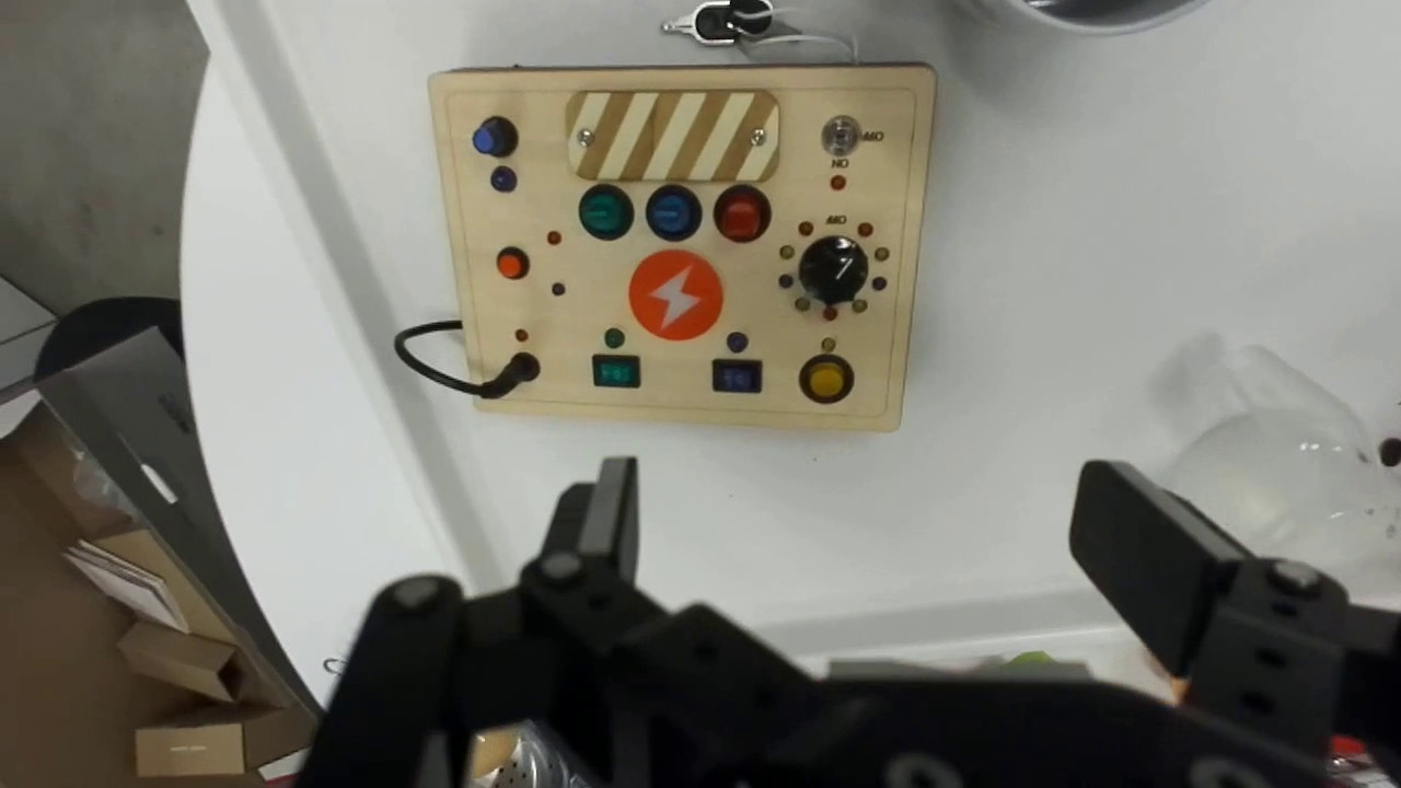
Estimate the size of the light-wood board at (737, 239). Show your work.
Physical span ≈ 19.4 cm
Edge pixels: (447, 224), (918, 249)
Span in the image = sqrt((918 - 447)^2 + (249 - 224)^2) = 472 px
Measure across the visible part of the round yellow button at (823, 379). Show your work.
Physical span ≈ 2.3 cm
Edge pixels: (799, 379), (853, 379)
Span in the image = 853 - 799 = 54 px
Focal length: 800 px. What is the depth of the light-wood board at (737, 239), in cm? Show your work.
Depth = focal length * physical span / span in the image = 800 * 19.4 / 472 = 32.9 cm
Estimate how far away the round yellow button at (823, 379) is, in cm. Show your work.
Depth = focal length * physical span / span in the image = 800 * 2.3 / 54 = 34.1 cm
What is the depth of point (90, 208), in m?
1.335
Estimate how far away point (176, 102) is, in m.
1.242
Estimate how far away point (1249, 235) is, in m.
0.313
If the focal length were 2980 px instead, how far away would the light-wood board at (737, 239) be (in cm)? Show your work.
Depth = focal length * physical span / span in the image = 2980 * 19.4 / 472 = 122.5 cm
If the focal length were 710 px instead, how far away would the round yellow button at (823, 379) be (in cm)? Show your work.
Depth = focal length * physical span / span in the image = 710 * 2.3 / 54 = 30.2 cm
